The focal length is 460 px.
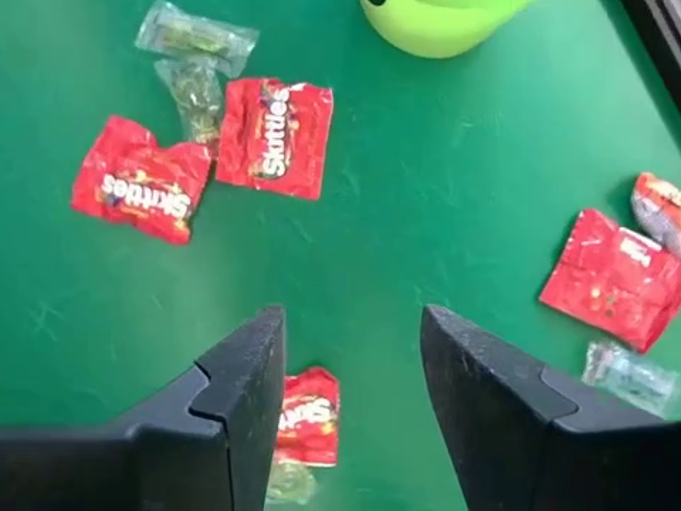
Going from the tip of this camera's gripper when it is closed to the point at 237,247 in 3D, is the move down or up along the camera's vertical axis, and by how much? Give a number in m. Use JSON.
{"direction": "up", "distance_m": 0.023}

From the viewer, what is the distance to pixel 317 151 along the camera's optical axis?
0.321 meters

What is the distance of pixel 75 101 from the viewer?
302 mm

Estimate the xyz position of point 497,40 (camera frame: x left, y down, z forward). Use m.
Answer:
(-0.118, -0.163, 0.352)

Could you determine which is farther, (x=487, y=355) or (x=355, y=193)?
(x=355, y=193)

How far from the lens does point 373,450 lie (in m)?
0.317

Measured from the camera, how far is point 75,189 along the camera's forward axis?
29.7 cm

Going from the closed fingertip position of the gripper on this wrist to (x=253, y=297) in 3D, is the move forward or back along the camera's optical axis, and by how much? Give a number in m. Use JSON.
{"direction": "forward", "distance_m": 0.202}

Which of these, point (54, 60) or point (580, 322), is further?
point (580, 322)

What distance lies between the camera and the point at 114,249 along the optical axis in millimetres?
300

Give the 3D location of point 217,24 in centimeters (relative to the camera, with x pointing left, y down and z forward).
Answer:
(8.6, -16.1, 31.6)

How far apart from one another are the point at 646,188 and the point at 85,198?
0.395 metres

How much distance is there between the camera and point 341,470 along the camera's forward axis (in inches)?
12.29

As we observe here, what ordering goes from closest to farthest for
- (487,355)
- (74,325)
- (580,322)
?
(487,355)
(74,325)
(580,322)

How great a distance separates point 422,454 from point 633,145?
0.282 m

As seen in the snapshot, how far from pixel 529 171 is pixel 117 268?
11.85 inches

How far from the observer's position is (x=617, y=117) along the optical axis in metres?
0.362

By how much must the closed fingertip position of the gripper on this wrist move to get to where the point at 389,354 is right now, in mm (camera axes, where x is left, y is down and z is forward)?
(-28, 51, 213)

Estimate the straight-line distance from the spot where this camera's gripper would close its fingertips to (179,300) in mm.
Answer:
225

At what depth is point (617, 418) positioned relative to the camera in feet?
0.199

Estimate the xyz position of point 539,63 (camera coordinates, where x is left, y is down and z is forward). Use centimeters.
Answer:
(-15.1, -14.6, 35.6)

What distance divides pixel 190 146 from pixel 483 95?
0.215 metres

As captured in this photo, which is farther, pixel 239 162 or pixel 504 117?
pixel 504 117

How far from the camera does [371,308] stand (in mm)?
323

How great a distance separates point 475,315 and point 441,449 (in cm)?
9.6

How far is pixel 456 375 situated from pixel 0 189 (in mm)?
326

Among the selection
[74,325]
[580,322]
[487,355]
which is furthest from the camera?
[580,322]
